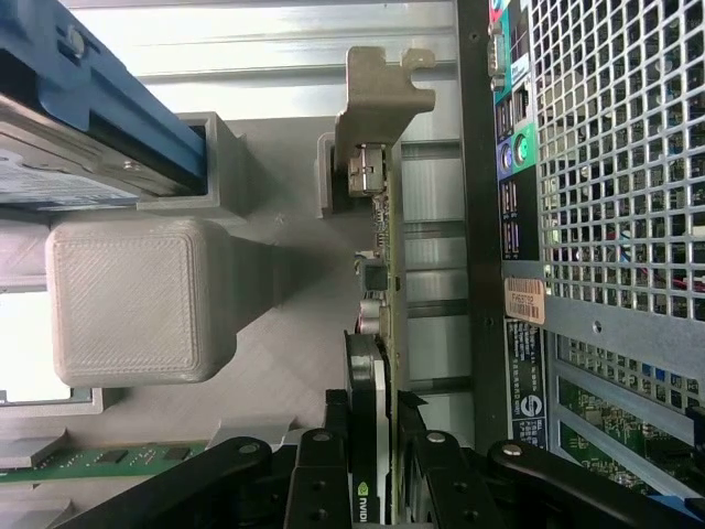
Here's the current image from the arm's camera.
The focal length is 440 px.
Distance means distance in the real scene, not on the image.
Prompt: Distance of the spot at 317,339 relative to the spot at 329,45?
Response: Estimated: 14.5cm.

Prompt: The spot at 571,107 and the spot at 454,138: which is further from the camera?
Response: the spot at 454,138

Prompt: Give me the range from the camera to the spot at 317,339.
Response: Maybe 21.3cm.

Prompt: What distance separates the spot at 454,138 from the spot at 292,316?
Response: Around 12.0cm, point to point.

Prompt: Depth estimate for the spot at 592,207, please.
Response: Estimated at 13.2cm.

Prompt: What's the length of the vector from the spot at 571,107 to the spot at 201,405?
Response: That's roughly 20.1cm.

Prompt: Say the depth of the spot at 329,45.
Response: About 21.3cm.

Prompt: the depth at the spot at 201,405?
Response: 21.1cm, roughly.

